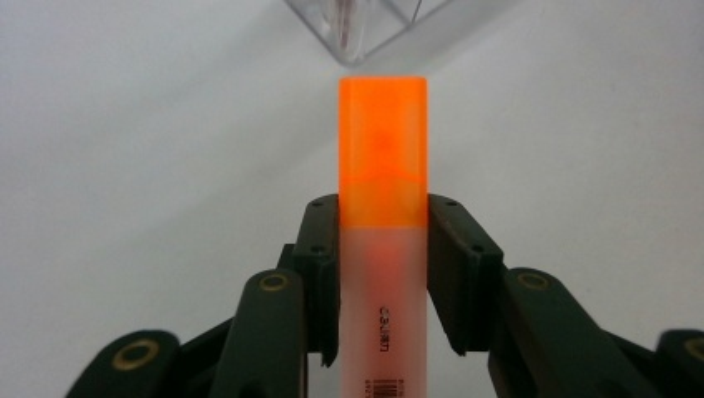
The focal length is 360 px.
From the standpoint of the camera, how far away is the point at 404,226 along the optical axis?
3.32 inches

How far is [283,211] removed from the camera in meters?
0.162

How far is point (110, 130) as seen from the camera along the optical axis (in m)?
0.164

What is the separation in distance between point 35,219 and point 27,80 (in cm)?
6.8

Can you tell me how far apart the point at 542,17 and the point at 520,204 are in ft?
0.364

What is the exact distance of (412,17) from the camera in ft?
0.626

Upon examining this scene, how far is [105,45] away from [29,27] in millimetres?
36

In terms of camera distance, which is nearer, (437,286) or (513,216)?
(437,286)

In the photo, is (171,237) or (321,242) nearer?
(321,242)

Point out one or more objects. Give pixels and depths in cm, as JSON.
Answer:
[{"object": "orange highlighter", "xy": [382, 241], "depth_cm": 8.4}]

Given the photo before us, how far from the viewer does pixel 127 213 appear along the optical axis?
0.156 meters

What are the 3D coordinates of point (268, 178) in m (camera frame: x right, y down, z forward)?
(-0.038, -0.010, 0.165)

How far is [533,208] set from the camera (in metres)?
0.172

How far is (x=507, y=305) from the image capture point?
0.066 metres

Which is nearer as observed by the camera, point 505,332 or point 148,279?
point 505,332

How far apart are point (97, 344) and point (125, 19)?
15.3 cm

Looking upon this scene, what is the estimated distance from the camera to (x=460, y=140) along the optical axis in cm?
17.8

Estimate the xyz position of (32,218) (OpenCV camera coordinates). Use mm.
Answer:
(-137, 8, 153)
